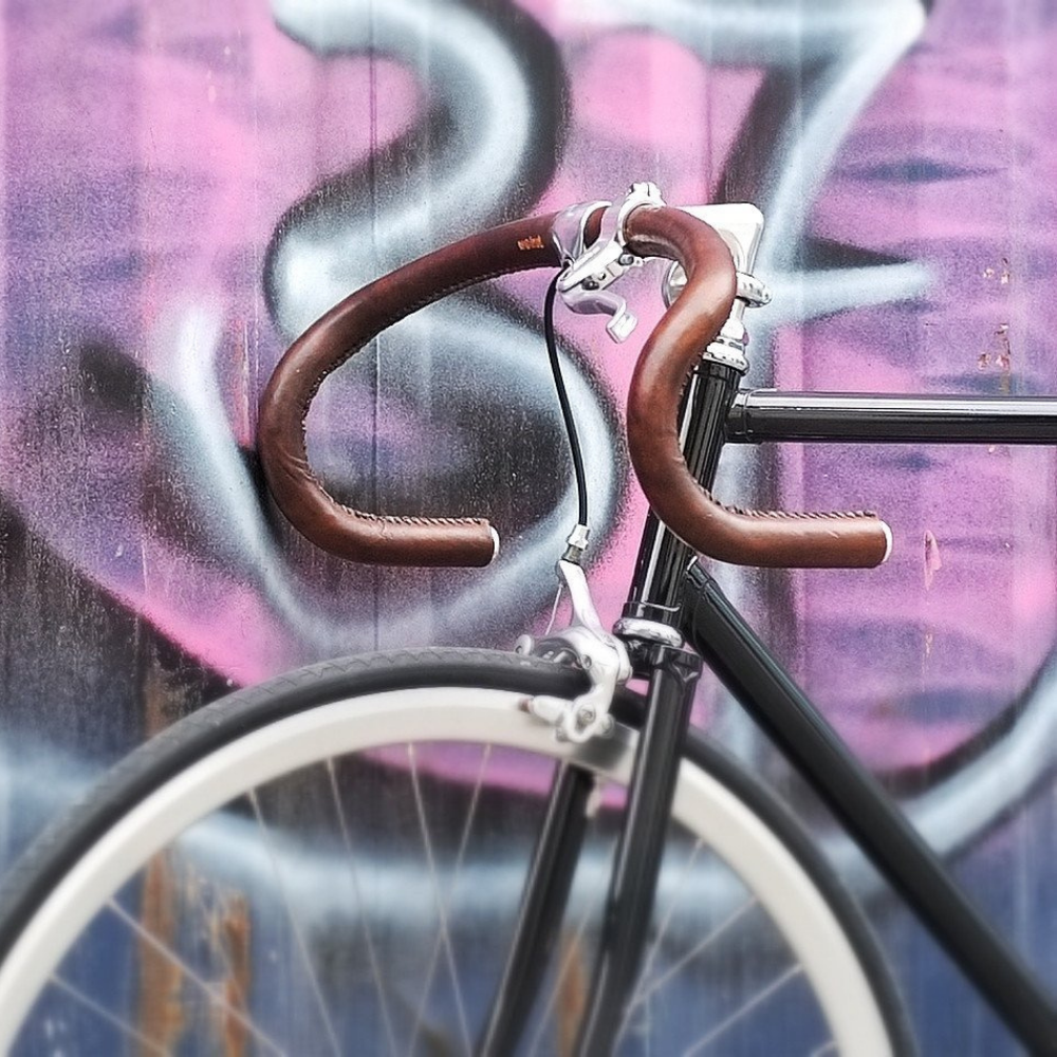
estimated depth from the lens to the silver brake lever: 1.05 metres
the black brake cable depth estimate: 1.15 metres
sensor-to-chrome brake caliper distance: 1.05 metres
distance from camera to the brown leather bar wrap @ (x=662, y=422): 0.96 metres
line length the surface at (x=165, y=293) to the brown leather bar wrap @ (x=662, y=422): 0.60 metres
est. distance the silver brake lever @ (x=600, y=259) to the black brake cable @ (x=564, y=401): 0.13 metres
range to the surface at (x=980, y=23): 1.50 metres
